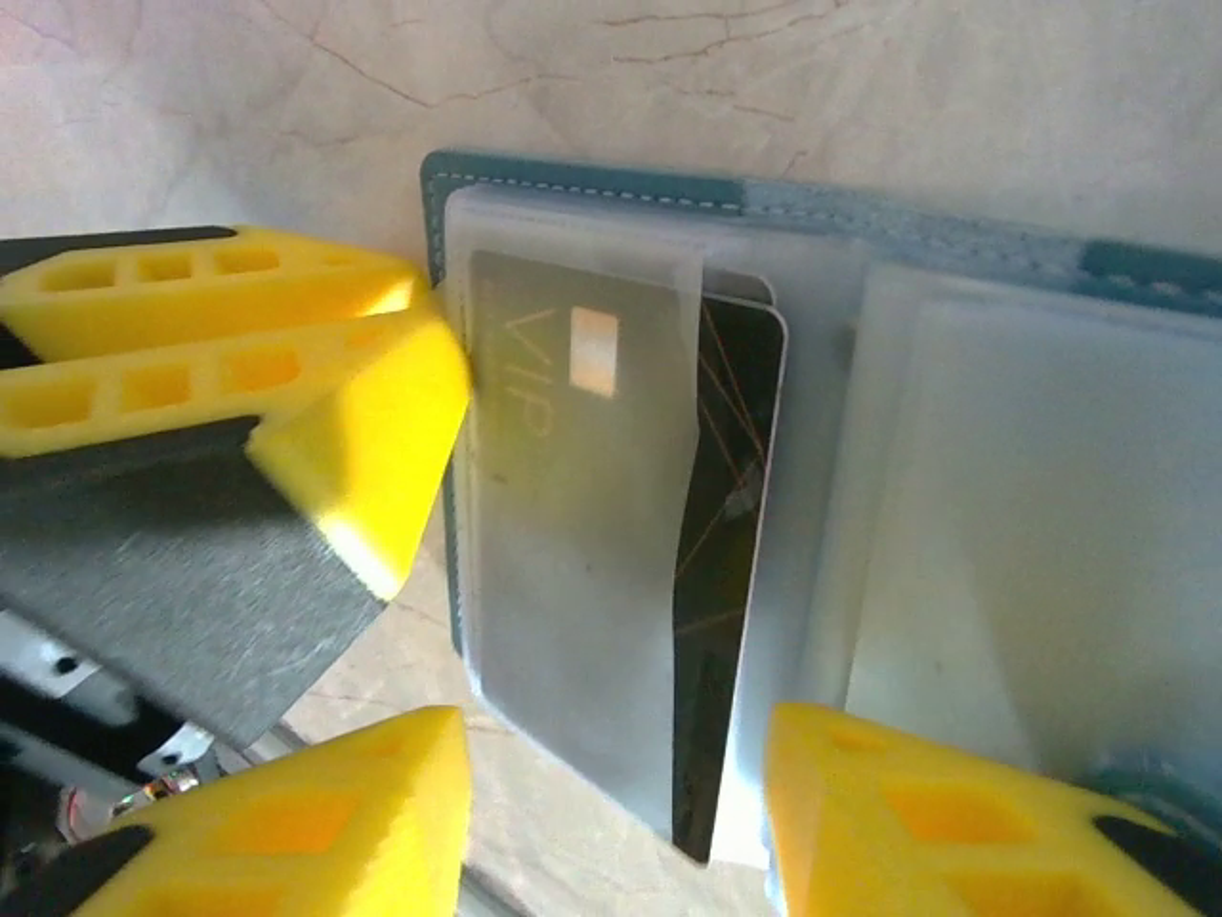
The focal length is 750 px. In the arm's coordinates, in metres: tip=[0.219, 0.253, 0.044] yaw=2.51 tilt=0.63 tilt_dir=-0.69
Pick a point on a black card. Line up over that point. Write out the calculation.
Black card: pixel (730, 574)
Where the gripper would land: (704, 649)
Error right in the image ≈ 0.003 m
Error up in the image ≈ 0.013 m
Image right, in the arm's axes = (cos(yaw), sin(yaw)) = (cos(2.51), sin(2.51)) = (-0.807, 0.590)
Image up, in the arm's axes = (-sin(yaw), cos(yaw)) = (-0.590, -0.807)
Move = error right × image right + error up × image up = 0.003 × (-0.807, 0.590) + 0.013 × (-0.590, -0.807) = (-0.010, -0.009) m
Goal = tip + move = (0.219, 0.253) + (-0.010, -0.009) = (0.209, 0.244) m
Length of the move = √((-0.010)² + (-0.009)²) = 0.013 m
Lined up to begin with (within 0.02 m)? 0.013 < 0.02, so yes
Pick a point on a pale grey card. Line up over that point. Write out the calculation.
Pale grey card: pixel (573, 516)
Where the gripper would land: (704, 649)
Error right in the image ≈ -0.024 m
Error up in the image ≈ 0.014 m
Image right, in the arm's axes = (cos(yaw), sin(yaw)) = (cos(2.51), sin(2.51)) = (-0.807, 0.590)
Image up, in the arm's axes = (-sin(yaw), cos(yaw)) = (-0.590, -0.807)
Move = error right × image right + error up × image up = -0.024 × (-0.807, 0.590) + 0.014 × (-0.590, -0.807) = (0.011, -0.025) m
Goal = tip + move = (0.219, 0.253) + (0.011, -0.025) = (0.230, 0.228) m
Length of the move = √(0.011² + (-0.025)²) = 0.027 m
Lined up to begin with (within 0.02 m)? 0.027 ≥ 0.02, so no
